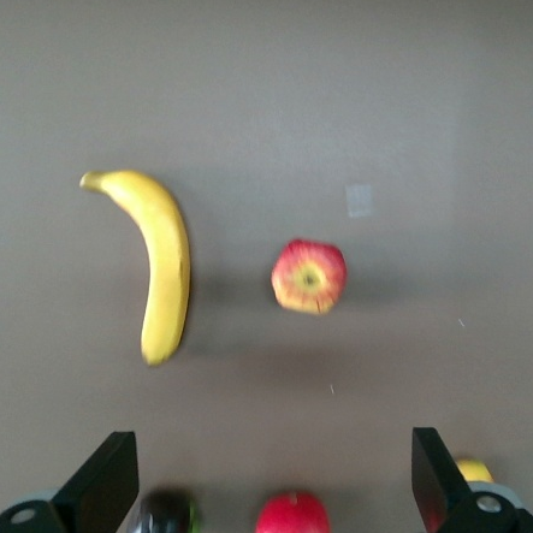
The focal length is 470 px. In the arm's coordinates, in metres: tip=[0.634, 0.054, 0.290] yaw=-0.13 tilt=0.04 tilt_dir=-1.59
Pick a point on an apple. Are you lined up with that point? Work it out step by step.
Apple: at (309, 276)
Where the gripper would land: (294, 301)
Error right in the image ≈ 0.014 m
Error up in the image ≈ 0.021 m
Image right, in the arm's axes = (cos(yaw), sin(yaw)) = (cos(-0.13), sin(-0.13)) = (0.992, -0.130)
Image up, in the arm's axes = (-sin(yaw), cos(yaw)) = (0.130, 0.992)
Move = error right × image right + error up × image up = 0.014 × (0.992, -0.130) + 0.021 × (0.130, 0.992) = (0.017, 0.019) m
Target = tip + move = (0.634, 0.054) + (0.017, 0.019) = (0.651, 0.073) m
Distance to move = √(0.017² + 0.019²) = 0.025 m
Lined up (within 0.02 m)? 0.025 ≥ 0.02, so no
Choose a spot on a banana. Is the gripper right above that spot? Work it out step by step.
Banana: at (166, 265)
Where the gripper would land: (294, 301)
Error right in the image ≈ -0.115 m
Error up in the image ≈ 0.031 m
Image right, in the arm's axes = (cos(yaw), sin(yaw)) = (cos(-0.13), sin(-0.13)) = (0.992, -0.130)
Image up, in the arm's axes = (-sin(yaw), cos(yaw)) = (0.130, 0.992)
Move = error right × image right + error up × image up = -0.115 × (0.992, -0.130) + 0.031 × (0.130, 0.992) = (-0.110, 0.046) m
Target = tip + move = (0.634, 0.054) + (-0.110, 0.046) = (0.524, 0.100) m
Distance to move = √((-0.110)² + 0.046²) = 0.119 m
Lined up (within 0.02 m)? 0.119 ≥ 0.02, so no
